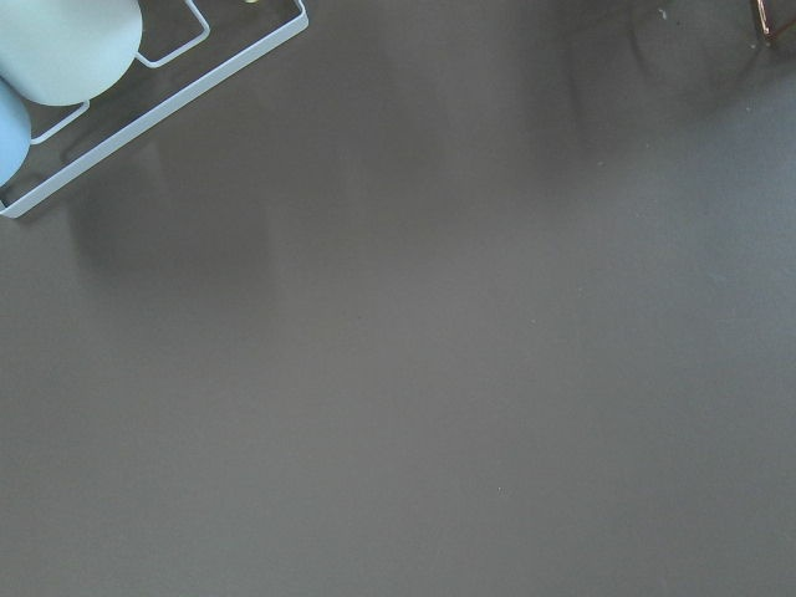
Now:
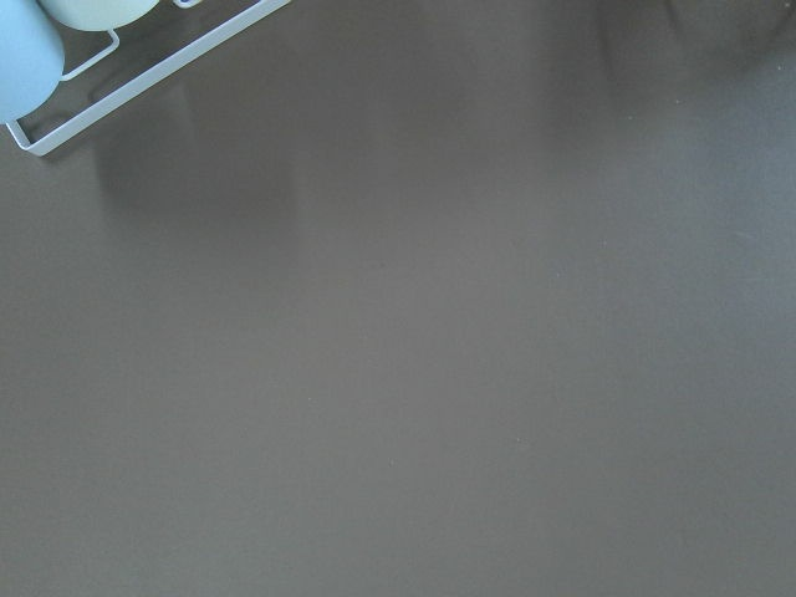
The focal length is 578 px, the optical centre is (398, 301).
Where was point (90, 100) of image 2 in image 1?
[62, 160]
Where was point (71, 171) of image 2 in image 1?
[45, 232]
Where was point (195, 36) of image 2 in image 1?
[166, 95]
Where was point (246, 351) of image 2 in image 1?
[225, 408]
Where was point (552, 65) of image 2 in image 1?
[522, 113]
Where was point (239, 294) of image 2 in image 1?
[216, 351]
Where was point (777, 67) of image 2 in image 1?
[746, 108]
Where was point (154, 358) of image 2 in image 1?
[134, 418]
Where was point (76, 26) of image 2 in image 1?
[40, 101]
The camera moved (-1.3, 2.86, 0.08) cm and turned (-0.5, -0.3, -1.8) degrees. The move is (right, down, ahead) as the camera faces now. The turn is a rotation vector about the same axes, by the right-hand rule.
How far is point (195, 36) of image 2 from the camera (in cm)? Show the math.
Same point in image 1: (166, 95)
Lens distortion: small
With the camera's turn undone = (166, 95) rotated by (0.5, 0.3, 1.8) degrees = (175, 83)
Parallax in y = 83 − 36 = 47 px
Pixels from centre = 83 − 301 = -218 px
Depth = (focal length × move down − pixels from centre × move ahead) ÷ parallax = (578 × 2.86 − (-218) × 0.08) ÷ 47 = (1653.08 − (-17.44)) ÷ 47 = 1670.52 ÷ 47 = 35.5 cm
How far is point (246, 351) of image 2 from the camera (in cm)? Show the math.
Same point in image 1: (225, 408)
Lens distortion: small
With the camera's turn undone = (225, 408) rotated by (0.5, 0.3, 1.8) degrees = (225, 397)
Parallax in y = 397 − 351 = 46 px
Pixels from centre = 397 − 301 = 96 px
Depth = (focal length × move down − pixels from centre × move ahead) ÷ parallax = (578 × 2.86 − 96 × 0.08) ÷ 46 = (1653.08 − 7.68) ÷ 46 = 1645.4 ÷ 46 = 35.8 cm
